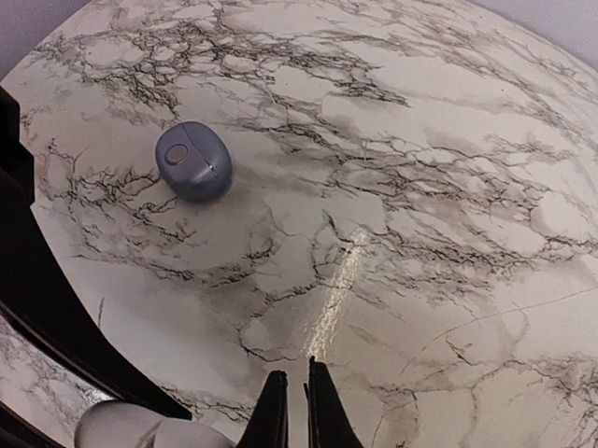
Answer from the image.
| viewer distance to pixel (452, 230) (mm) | 206 |
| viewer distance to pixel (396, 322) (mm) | 182 |
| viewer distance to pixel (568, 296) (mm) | 178 |
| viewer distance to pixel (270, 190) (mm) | 225 |
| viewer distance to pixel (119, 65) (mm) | 311 |
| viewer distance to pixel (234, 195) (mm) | 224 |
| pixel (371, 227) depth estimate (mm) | 210 |
